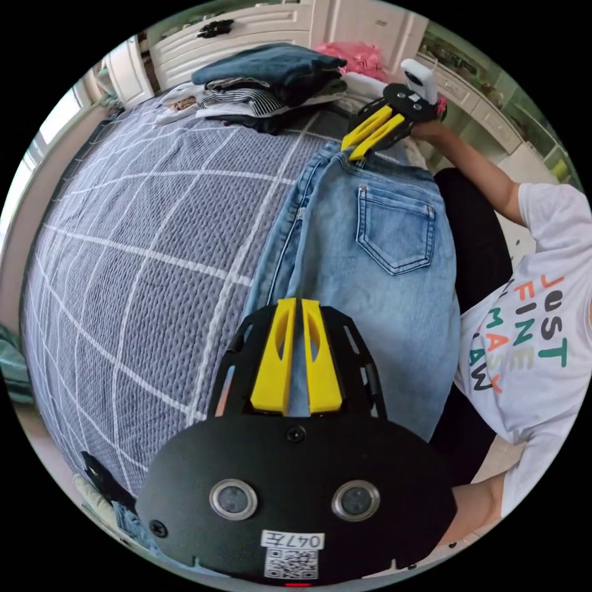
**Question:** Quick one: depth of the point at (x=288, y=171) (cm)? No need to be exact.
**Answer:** 24

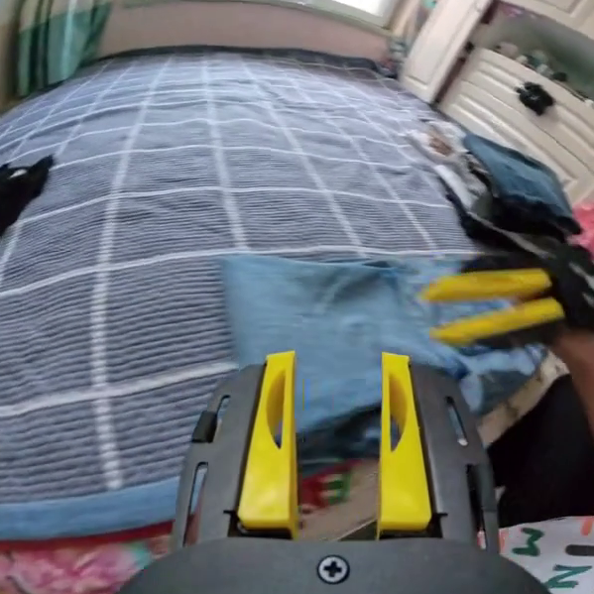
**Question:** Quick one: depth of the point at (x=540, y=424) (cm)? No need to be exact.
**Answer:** 32

